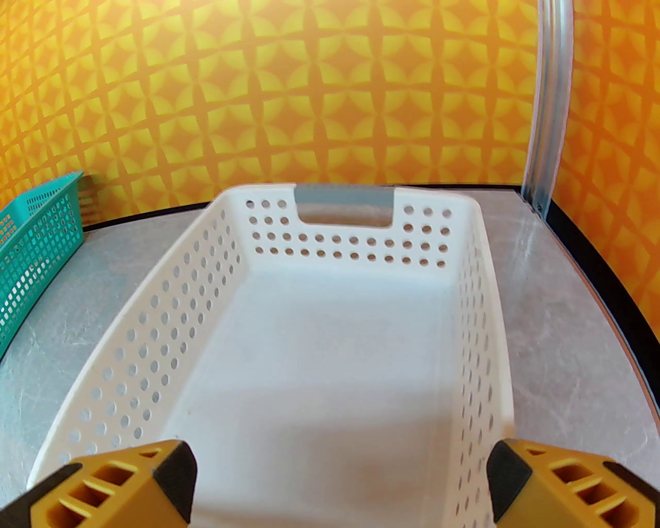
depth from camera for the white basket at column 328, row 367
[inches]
Its depth is about 9.2 inches.
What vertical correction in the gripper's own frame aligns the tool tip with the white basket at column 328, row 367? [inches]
The gripper should go 2.9 inches down.
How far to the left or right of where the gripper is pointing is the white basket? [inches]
0.2 inches to the left.
